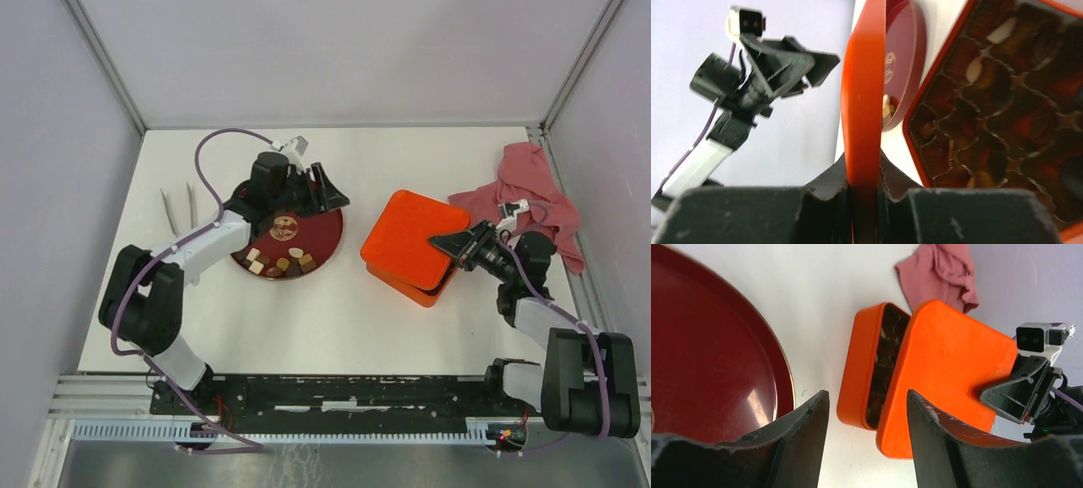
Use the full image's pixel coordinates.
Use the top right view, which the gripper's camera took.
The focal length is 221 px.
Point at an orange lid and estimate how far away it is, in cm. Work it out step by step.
Location: (862, 76)
Opposite edges: (841, 120), (881, 122)
Size in the image = sqrt((881 - 841)^2 + (122 - 120)^2) = 40 px
Real size: about 1.3 cm
Distance from the camera = focal length * real size / size in the image = 221 * 1.3 / 40 = 7.2 cm
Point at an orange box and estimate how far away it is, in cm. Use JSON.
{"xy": [977, 30], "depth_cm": 21.1}
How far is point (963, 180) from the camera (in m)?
0.221
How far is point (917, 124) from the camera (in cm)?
28.2
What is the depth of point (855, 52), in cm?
6.7
